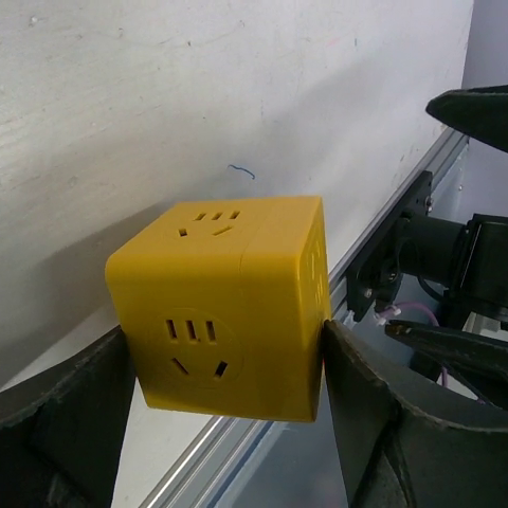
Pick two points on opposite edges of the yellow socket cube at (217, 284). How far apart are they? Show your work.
Physical size ≈ 7.5 cm
Edges: (212, 201), (225, 415)
Size in pixels = √((225 - 212)² + (415 - 201)²) = 214 px
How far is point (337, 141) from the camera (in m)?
0.288
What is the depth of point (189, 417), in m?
0.235
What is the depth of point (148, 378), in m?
0.133
